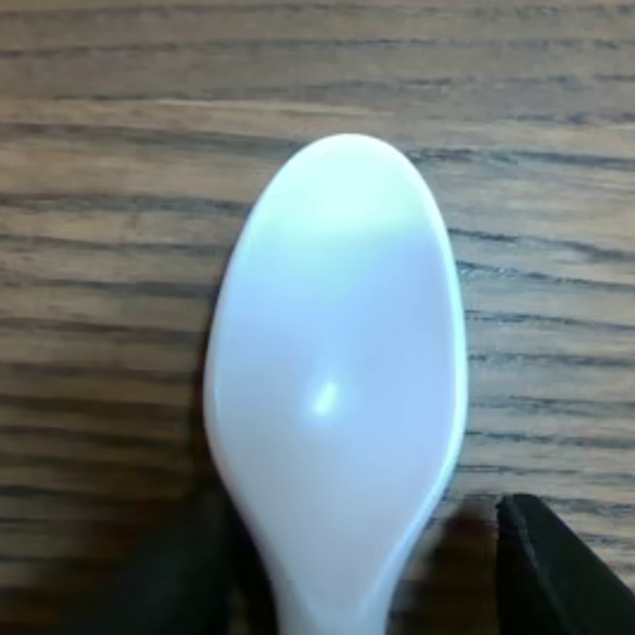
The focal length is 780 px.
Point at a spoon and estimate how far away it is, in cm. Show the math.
Pixel: (335, 354)
Edges: (204, 405), (466, 405)
Apparent size = 466 - 204 = 262 px
Physical size ~ 3.4 cm
Distance from the camera = focal length * physical size / apparent size = 780 * 3.4 / 262 = 10.1 cm
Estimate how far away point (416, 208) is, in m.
0.109
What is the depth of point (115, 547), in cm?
9.7
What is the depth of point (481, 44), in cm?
11.9
